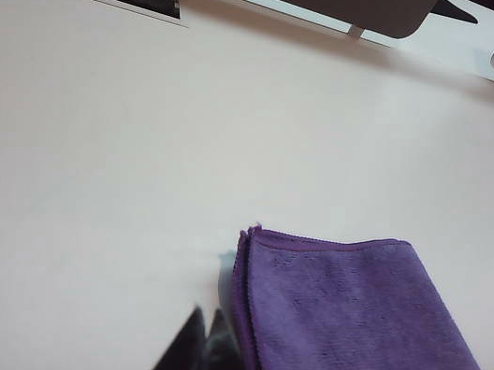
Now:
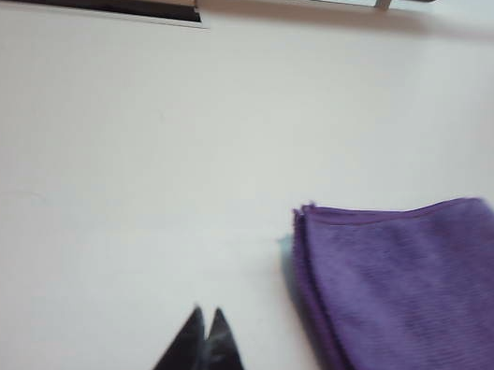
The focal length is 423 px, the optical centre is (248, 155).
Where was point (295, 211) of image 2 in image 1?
[242, 232]
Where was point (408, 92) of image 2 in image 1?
[363, 126]
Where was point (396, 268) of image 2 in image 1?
[322, 298]
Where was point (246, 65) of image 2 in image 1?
[217, 73]
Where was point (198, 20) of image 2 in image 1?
[177, 15]
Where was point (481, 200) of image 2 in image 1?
[407, 244]
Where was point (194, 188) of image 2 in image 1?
[148, 193]
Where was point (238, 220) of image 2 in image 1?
[185, 232]
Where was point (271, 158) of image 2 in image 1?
[227, 173]
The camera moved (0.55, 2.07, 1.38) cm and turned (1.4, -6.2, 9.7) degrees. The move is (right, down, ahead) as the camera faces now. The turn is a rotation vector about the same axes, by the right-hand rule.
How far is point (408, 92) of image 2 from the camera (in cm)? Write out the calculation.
Match in image 1: (363, 126)
Lens distortion: small
With the camera's turn undone = (363, 126) rotated by (-1.4, 6.2, -9.7) degrees = (407, 112)
Parallax in y = 112 - 92 = 20 px
Pixels from centre = 112 - 155 = -43 px
Depth = (focal length * move down - pixels from centre * move ahead) / parallax = (423 * 2.07 - (-43) * 1.38) / 20 = (875.61 - (-59.34)) / 20 = 934.95 / 20 = 46.7 cm
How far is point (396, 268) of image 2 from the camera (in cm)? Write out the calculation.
Match in image 1: (322, 298)
Lens distortion: small
With the camera's turn undone = (322, 298) rotated by (-1.4, 6.2, -9.7) degrees = (396, 295)
Parallax in y = 295 - 268 = 27 px
Pixels from centre = 295 - 155 = 140 px
Depth = (focal length * move down - pixels from centre * move ahead) / parallax = (423 * 2.07 - 140 * 1.38) / 27 = (875.61 - 193.2) / 27 = 682.41 / 27 = 25.3 cm
